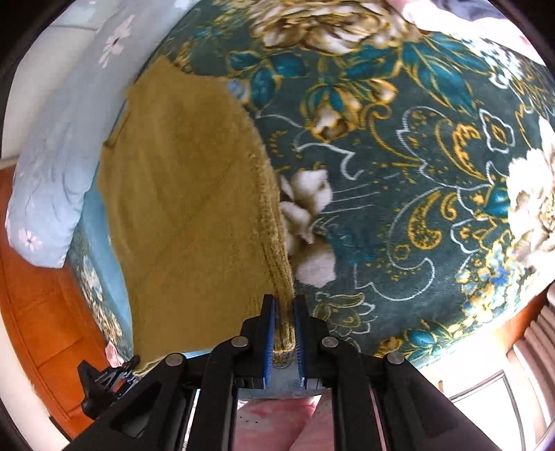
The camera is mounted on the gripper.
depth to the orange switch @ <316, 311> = Not found.
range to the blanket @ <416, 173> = 6 inches.
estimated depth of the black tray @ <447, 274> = Not in this picture.
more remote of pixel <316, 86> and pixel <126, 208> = Pixel <126, 208>.
